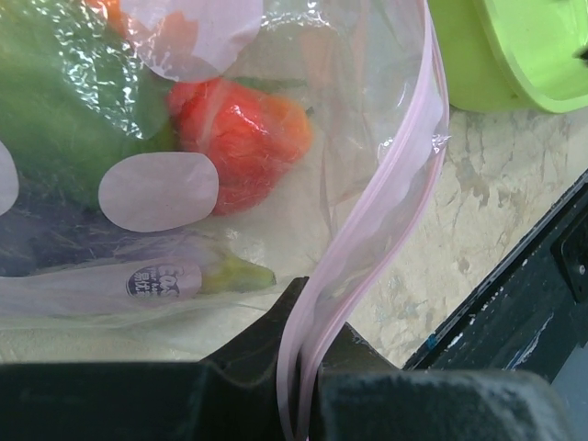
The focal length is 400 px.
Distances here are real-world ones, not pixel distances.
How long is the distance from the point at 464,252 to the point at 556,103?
0.413ft

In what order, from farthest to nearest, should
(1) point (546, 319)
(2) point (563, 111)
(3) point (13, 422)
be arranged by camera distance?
(1) point (546, 319) > (2) point (563, 111) > (3) point (13, 422)

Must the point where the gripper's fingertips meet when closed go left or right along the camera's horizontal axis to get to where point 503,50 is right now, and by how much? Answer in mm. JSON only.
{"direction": "right", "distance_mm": 114}

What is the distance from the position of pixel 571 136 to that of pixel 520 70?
0.251 metres

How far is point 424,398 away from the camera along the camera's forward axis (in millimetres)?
30

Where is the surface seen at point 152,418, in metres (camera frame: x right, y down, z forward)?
(-0.011, 0.015, 0.031)

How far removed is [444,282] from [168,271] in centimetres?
23.0

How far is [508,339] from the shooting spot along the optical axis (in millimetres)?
320

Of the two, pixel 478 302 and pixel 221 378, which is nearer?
pixel 221 378

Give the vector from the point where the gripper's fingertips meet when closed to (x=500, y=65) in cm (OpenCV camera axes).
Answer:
(11.5, -11.6, 7.4)

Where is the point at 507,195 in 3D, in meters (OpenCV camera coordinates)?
(0.193, -0.023, 0.341)

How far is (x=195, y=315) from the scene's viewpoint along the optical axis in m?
0.204

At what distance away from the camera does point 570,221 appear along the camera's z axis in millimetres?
380

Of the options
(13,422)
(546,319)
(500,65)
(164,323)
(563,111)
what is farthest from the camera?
(546,319)

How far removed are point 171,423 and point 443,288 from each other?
11.48 inches

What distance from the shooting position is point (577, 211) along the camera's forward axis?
0.390 meters

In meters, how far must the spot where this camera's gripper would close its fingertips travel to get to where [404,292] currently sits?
0.147

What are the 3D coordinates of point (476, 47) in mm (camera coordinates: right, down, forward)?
(112, -106, 233)

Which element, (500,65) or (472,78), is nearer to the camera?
(500,65)

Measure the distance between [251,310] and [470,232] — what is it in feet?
0.653

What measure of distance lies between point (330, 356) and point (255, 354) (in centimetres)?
1.5

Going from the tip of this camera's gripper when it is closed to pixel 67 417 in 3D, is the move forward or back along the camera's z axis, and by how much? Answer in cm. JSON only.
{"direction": "back", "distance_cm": 11.7}

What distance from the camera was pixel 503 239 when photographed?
332 mm

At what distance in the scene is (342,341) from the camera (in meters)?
0.087

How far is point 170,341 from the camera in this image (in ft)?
0.653

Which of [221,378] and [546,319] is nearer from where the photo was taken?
[221,378]

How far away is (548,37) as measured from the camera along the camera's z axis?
385 millimetres
